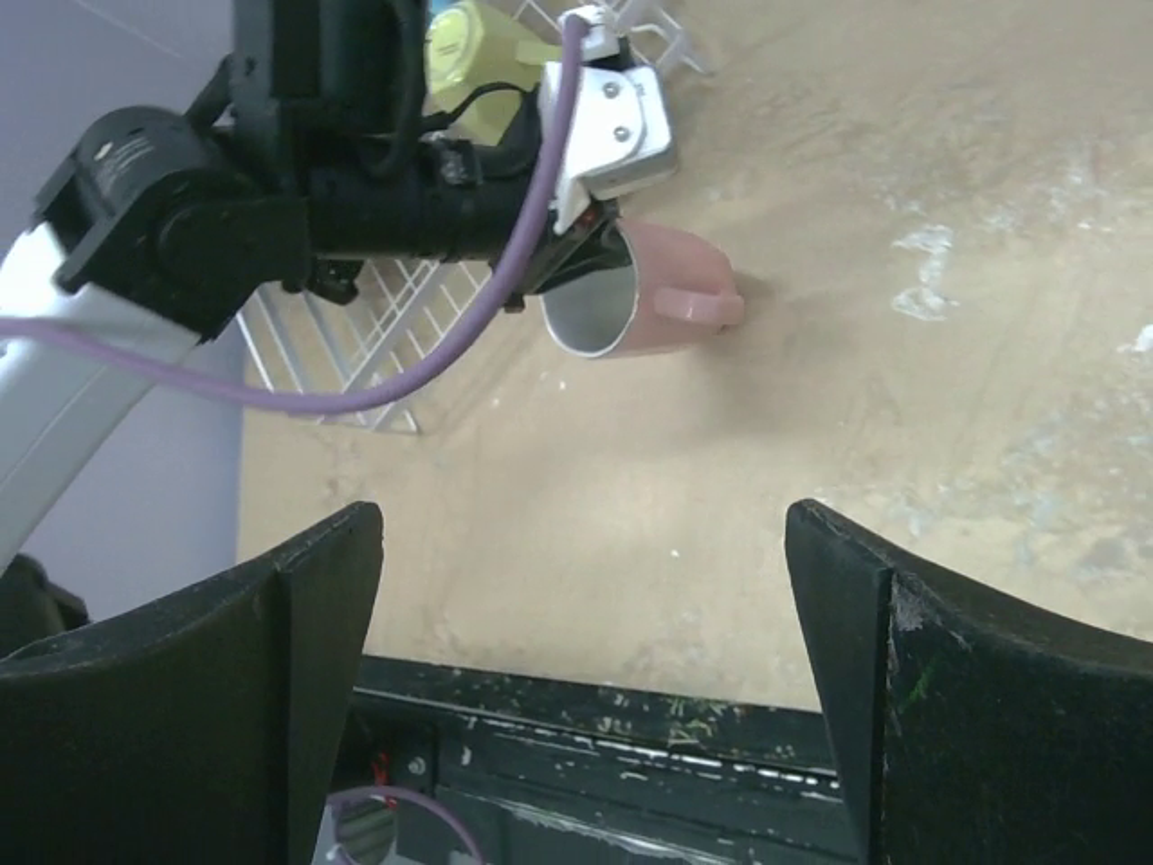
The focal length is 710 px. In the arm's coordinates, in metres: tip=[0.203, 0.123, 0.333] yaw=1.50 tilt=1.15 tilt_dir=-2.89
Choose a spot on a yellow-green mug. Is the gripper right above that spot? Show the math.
Yellow-green mug: pixel (465, 44)
Spot straight below the gripper: (909, 538)
Offset right in the picture ≈ -0.204 m
Offset up in the picture ≈ 0.310 m
Picture right, in the arm's axes = (cos(yaw), sin(yaw)) = (cos(1.50), sin(1.50)) = (0.071, 0.997)
Picture up, in the arm's axes = (-sin(yaw), cos(yaw)) = (-0.997, 0.071)
Move = offset right × picture right + offset up × picture up = -0.204 × (0.071, 0.997) + 0.310 × (-0.997, 0.071) = (-0.324, -0.181) m
New position = tip + move = (0.203, 0.123) + (-0.324, -0.181) = (-0.121, -0.058) m
Length of the move = √((-0.324)² + (-0.181)²) = 0.371 m
Lined up (within 0.02 m)? 0.371 ≥ 0.02, so no
